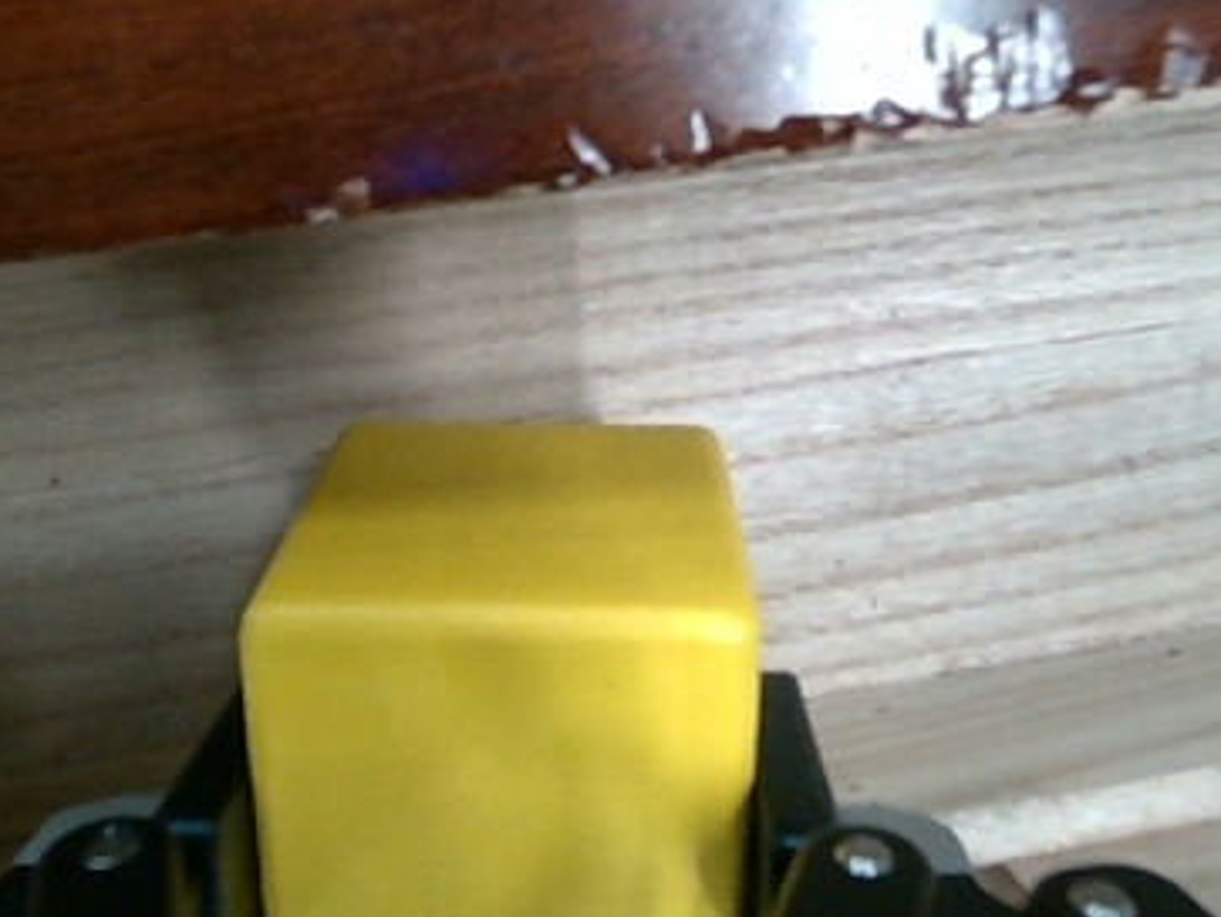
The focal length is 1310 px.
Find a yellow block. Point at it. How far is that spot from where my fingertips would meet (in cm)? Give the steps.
Where the fingertips would meet: pixel (529, 743), depth ≈ 16.4 cm
Yellow block: pixel (497, 632), depth ≈ 12.9 cm
Ahead = object depth - fingertip depth = 12.9 - 16.4 = -3.5 cm
Right of the fingertips ≈ -0.1 cm
Down from the fingertips ≈ -2.4 cm
Distance = √(ahead² + right² + down²) = √((-3.5)² + (-0.1)² + (-2.4)²) = 4.2 cm
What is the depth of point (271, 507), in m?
0.208
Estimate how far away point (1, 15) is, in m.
0.112
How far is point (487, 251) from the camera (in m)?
0.206
